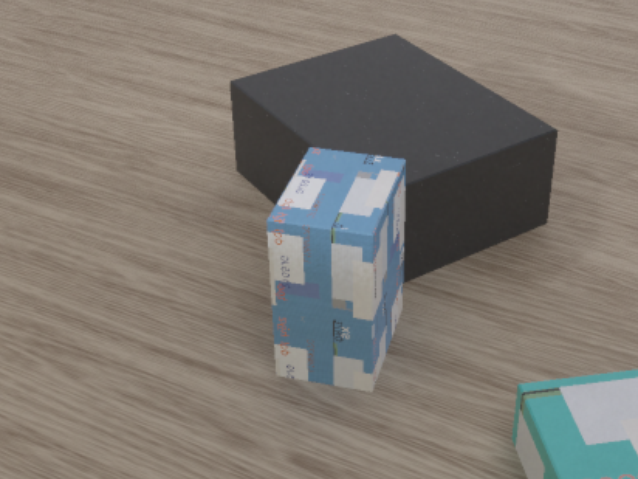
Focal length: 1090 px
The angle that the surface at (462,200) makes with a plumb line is 0 deg.
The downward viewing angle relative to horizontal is 35 deg.
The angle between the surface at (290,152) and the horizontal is 90 deg.
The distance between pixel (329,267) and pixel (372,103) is 16 cm.
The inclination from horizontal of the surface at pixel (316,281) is 90 deg.
